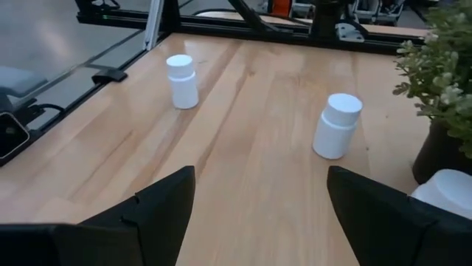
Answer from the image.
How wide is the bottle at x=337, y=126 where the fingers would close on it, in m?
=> 0.038 m or so.
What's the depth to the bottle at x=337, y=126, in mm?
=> 256 mm.
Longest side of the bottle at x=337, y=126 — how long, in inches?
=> close to 3.1 in
